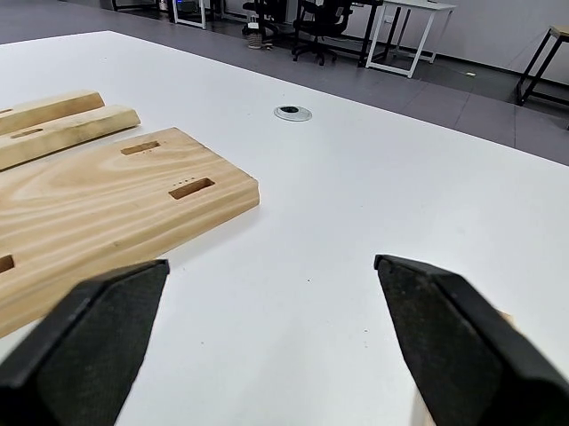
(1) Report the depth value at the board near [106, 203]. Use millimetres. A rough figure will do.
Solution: 193 millimeters.
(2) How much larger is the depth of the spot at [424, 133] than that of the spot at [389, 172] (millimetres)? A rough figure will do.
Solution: 68 millimeters.
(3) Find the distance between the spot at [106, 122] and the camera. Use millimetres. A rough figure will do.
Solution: 299 millimeters.
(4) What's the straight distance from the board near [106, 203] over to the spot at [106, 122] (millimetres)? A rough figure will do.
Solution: 162 millimeters.
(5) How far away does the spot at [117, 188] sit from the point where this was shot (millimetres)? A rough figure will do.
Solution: 206 millimeters.
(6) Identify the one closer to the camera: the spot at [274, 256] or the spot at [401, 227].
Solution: The spot at [274, 256].
